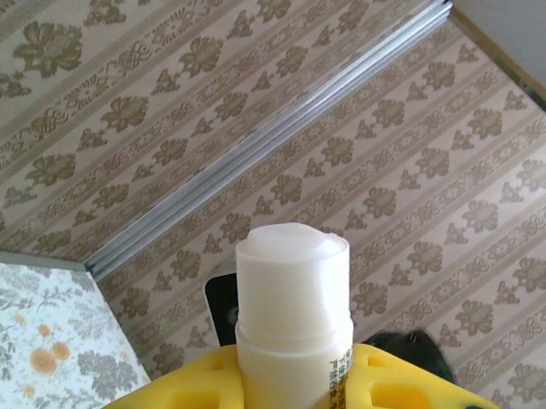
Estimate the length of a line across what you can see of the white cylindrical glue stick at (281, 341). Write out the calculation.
Physical span ≈ 2.3 cm
Opposite edges: (237, 341), (352, 341)
Span in pixels = 352 − 237 = 115 px
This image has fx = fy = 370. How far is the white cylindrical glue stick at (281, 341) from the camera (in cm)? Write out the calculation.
Distance from the camera = focal length × physical span ÷ span in pixels = 370 × 2.3 ÷ 115 = 7.4 cm
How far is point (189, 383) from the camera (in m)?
0.074
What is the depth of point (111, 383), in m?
0.599
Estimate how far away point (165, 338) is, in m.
0.776
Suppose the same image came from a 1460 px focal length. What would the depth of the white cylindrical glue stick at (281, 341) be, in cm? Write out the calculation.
Distance from the camera = focal length × physical span ÷ span in pixels = 1460 × 2.3 ÷ 115 = 29.2 cm
